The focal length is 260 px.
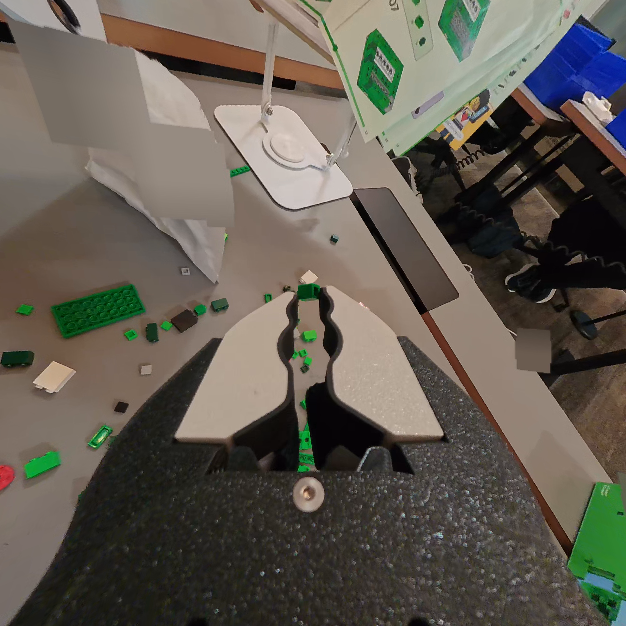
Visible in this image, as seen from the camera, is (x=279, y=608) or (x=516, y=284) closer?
(x=279, y=608)

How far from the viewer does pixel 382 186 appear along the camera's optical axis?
0.52 m

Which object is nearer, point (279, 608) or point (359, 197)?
point (279, 608)

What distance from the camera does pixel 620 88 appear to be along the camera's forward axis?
61.00 inches

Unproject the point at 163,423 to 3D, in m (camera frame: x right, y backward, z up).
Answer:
(-0.038, -0.066, -0.028)

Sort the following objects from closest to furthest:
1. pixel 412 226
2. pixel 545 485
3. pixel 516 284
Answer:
pixel 545 485 → pixel 412 226 → pixel 516 284

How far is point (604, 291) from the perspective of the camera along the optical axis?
8.111 feet

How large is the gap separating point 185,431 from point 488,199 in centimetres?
216.3

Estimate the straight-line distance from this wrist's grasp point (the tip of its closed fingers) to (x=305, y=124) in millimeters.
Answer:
512

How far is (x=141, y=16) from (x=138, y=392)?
53.0cm

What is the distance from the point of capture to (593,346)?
1.98 metres

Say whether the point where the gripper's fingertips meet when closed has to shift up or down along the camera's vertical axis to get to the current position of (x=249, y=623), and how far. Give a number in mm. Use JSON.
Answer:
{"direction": "down", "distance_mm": 53}

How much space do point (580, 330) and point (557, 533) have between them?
93.76 inches

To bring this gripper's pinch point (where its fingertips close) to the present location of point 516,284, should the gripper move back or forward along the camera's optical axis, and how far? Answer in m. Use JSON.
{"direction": "forward", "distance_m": 1.713}

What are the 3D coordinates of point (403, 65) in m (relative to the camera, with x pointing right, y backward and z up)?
(0.089, -0.256, 0.241)

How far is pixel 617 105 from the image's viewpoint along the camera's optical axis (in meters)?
1.50

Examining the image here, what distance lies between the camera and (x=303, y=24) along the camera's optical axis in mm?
293

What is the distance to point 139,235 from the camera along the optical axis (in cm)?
29.4

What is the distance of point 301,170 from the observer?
44.2 centimetres

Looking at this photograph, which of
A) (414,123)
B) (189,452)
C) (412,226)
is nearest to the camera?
(189,452)

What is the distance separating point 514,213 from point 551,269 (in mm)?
1118

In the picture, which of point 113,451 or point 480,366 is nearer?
point 113,451

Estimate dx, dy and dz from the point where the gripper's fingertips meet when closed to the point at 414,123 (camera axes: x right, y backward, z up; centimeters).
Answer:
(11.5, -14.9, 20.2)

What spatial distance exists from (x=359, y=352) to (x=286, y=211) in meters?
0.35

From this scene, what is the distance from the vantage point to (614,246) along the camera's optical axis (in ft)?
3.70

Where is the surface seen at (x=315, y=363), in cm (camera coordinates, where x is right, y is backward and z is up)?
(0.3, -31.1, -6.0)

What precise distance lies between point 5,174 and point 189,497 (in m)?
0.40
